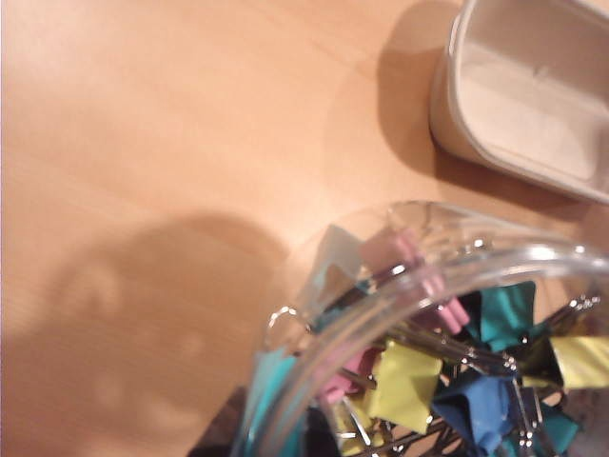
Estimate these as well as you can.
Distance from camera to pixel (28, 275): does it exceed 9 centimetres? yes
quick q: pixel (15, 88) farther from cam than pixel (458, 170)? no
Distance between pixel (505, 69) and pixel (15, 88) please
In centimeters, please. ~28.8 centimetres
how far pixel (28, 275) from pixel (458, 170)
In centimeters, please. Roughly 24.6 centimetres in a straight line.
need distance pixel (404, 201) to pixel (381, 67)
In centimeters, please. Around 8.3 centimetres.
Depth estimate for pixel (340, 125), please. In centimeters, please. Somewhere near 25.4 centimetres.
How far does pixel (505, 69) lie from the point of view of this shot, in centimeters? I'd say 29.4 centimetres.
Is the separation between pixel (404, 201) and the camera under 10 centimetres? no
